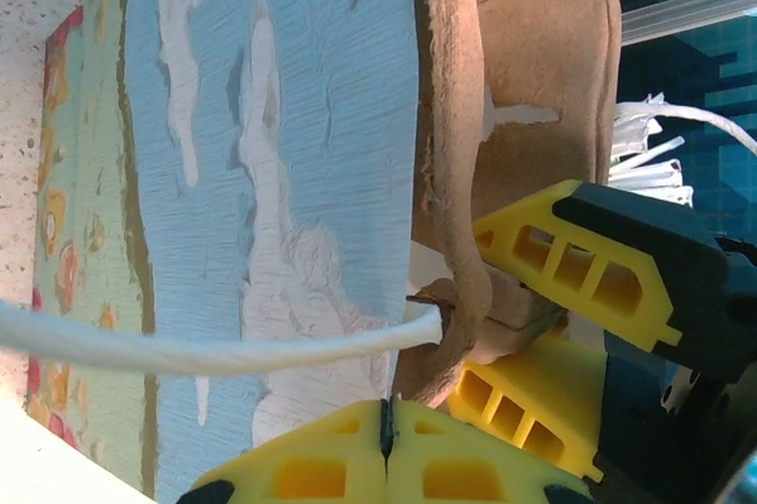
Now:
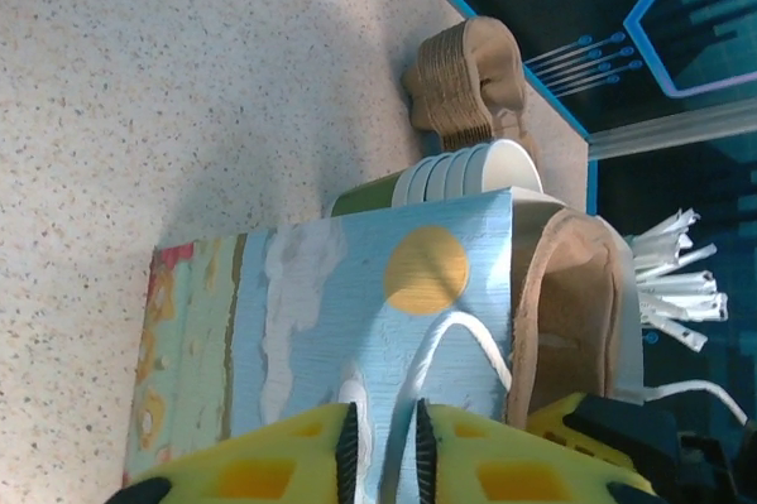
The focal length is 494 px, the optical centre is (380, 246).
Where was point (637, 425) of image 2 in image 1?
moved
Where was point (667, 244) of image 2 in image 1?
[636, 130]
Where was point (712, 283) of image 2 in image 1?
[678, 175]
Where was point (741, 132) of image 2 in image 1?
[712, 23]
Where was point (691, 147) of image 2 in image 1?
[660, 42]
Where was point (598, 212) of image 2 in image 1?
hidden
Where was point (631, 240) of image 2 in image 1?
hidden
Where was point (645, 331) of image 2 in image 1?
hidden
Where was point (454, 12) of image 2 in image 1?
out of view
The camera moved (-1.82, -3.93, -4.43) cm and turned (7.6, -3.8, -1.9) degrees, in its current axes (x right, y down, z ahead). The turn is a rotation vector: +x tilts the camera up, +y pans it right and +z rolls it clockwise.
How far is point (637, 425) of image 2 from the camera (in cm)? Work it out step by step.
Match in image 1: it moved, so can't triangulate
Depth ≈ 17.1 cm
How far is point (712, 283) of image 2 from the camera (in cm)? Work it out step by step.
Match in image 1: (678, 175)
Lens distortion: small
With the camera's turn undone = (678, 175) rotated by (-7.6, 3.8, 1.9) degrees = (723, 250)
Disparity in y = 250 - 283 = -33 px
Pixels from centre = 250 - 246 = 4 px
Depth = (focal length · move down - pixels from centre · move ahead) / disparity = (494 · (-3.93) - 4 · (-4.43)) / (-33) = (-1941.42 - (-17.72)) / (-33) = -1923.7 / (-33) = 58.3 cm
